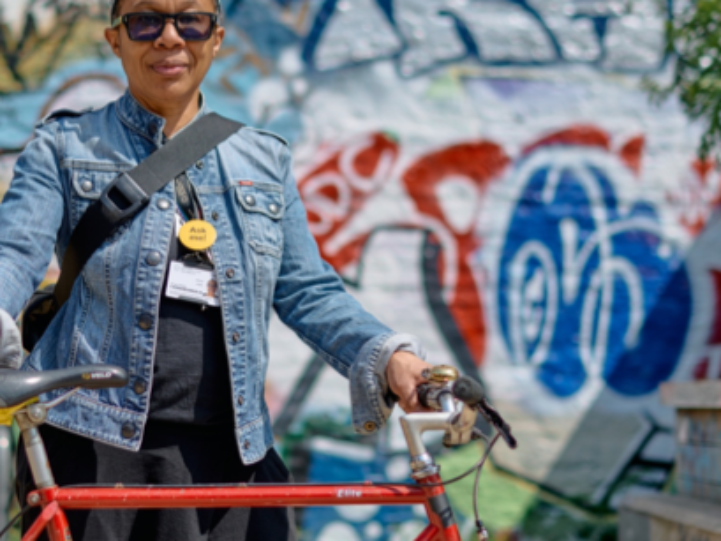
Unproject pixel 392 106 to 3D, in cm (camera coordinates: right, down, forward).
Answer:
(16, -89, 627)

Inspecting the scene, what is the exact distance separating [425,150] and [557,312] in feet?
3.67

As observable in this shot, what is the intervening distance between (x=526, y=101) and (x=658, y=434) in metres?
1.90

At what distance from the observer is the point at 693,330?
249 inches

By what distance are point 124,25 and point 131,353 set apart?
0.62 meters

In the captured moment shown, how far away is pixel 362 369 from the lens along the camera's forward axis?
7.01 feet

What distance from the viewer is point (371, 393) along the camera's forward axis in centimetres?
212

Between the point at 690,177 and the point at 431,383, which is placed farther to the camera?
the point at 690,177

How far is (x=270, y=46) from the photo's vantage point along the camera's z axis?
6.20m

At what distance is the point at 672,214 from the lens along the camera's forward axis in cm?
637

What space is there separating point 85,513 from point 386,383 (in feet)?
1.98

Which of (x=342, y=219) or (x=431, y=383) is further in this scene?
(x=342, y=219)

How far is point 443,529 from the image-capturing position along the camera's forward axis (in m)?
2.07

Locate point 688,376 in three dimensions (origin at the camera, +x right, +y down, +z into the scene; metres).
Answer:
(1.70, 0.56, 6.29)

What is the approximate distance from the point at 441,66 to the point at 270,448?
441cm

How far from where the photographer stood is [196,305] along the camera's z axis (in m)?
2.10

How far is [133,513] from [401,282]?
13.9 ft

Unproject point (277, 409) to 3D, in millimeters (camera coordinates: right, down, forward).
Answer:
(-443, 745, 6064)

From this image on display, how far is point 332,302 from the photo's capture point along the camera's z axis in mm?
2274

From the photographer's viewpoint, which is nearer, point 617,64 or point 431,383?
point 431,383

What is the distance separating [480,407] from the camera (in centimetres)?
202
